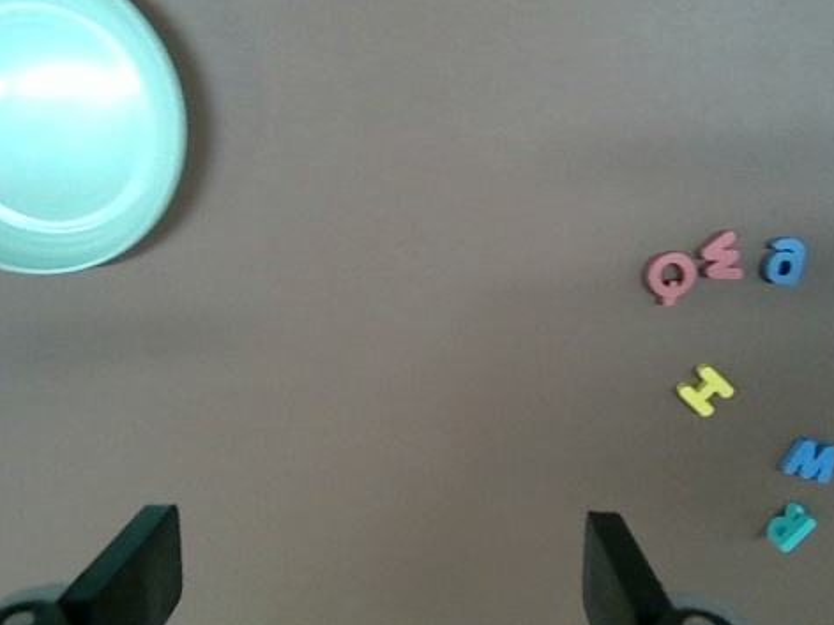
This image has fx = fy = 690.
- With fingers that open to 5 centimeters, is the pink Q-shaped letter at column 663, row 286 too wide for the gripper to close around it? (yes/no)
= no
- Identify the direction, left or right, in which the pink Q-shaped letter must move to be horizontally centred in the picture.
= left
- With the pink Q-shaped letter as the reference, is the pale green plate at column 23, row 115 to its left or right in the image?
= left
